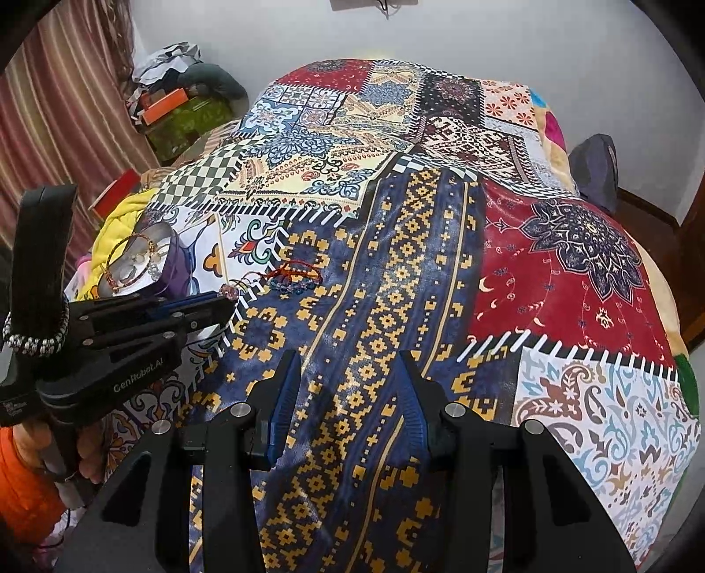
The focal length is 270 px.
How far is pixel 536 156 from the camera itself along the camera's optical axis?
1.189 feet

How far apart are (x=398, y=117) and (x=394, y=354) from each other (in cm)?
49.9

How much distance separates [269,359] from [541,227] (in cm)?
20.7

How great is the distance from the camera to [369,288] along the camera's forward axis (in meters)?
0.18

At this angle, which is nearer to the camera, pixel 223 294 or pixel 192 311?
pixel 192 311

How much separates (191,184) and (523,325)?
365mm

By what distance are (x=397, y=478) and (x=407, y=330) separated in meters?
0.09

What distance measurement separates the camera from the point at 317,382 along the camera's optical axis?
0.15 m

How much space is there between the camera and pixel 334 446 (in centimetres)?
12.7

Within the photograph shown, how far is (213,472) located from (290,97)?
691 mm

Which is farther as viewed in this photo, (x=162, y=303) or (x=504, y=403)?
(x=162, y=303)

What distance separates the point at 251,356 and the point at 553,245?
20.4 cm

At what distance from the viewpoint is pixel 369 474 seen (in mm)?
102

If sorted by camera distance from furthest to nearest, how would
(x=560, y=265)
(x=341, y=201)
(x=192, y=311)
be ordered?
(x=341, y=201) > (x=192, y=311) > (x=560, y=265)

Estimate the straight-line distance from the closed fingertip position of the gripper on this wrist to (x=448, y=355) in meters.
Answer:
0.05

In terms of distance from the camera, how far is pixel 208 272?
211mm

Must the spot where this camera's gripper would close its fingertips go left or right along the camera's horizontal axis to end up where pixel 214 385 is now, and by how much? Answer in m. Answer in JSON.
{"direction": "left", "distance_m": 0.081}

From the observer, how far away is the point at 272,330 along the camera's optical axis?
0.17 metres

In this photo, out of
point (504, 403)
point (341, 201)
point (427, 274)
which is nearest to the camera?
point (504, 403)

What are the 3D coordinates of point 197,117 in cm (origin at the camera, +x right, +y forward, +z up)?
(-85.6, 117.3, 101.3)

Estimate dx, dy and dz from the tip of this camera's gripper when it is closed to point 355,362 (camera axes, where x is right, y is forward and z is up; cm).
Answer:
(0.6, 2.7, -0.5)

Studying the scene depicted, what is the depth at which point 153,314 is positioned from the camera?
0.15 metres

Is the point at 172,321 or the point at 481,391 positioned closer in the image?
the point at 481,391

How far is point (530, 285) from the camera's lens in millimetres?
123

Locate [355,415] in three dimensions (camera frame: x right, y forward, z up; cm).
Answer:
(0.6, 13.5, -6.6)

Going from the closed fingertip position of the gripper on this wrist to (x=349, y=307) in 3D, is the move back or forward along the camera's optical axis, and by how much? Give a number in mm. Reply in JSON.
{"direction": "forward", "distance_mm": 48}

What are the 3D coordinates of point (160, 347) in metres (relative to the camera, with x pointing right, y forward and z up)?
(-0.091, 0.111, -0.028)
